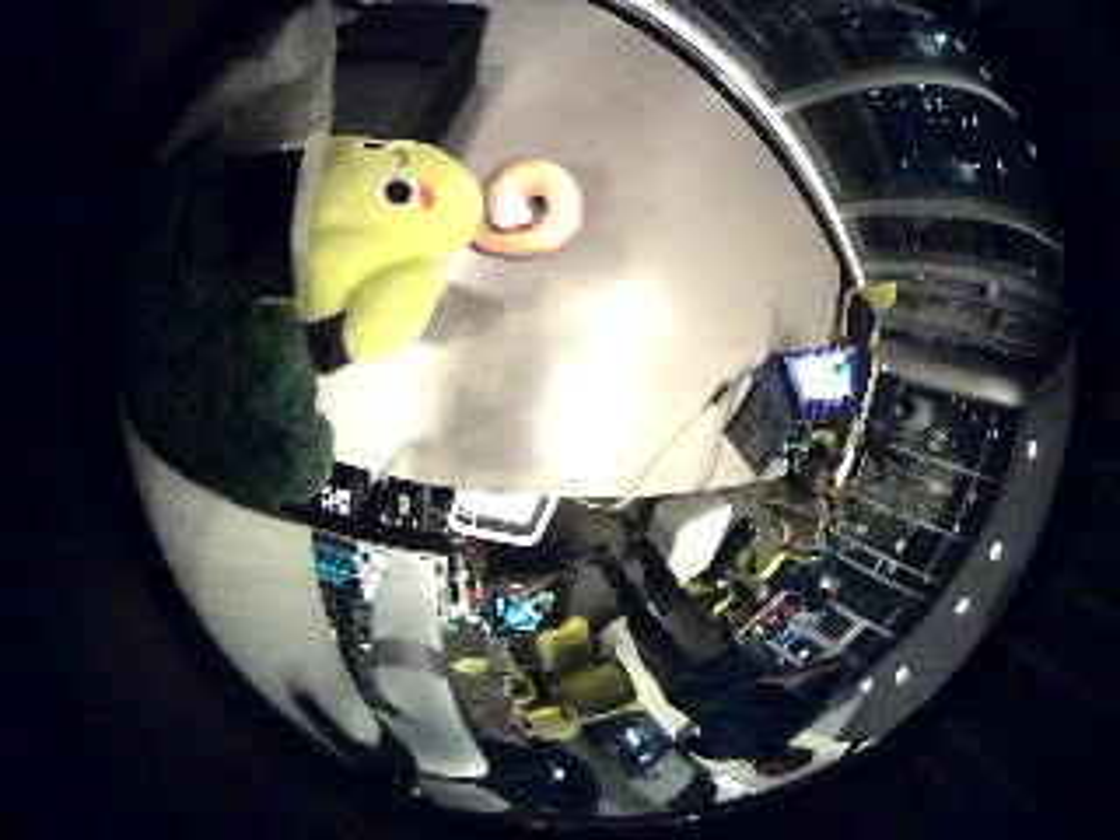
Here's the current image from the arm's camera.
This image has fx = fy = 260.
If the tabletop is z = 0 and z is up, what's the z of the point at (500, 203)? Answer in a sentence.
Its height is 37 millimetres.
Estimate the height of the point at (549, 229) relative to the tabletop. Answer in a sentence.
Its height is 36 millimetres.
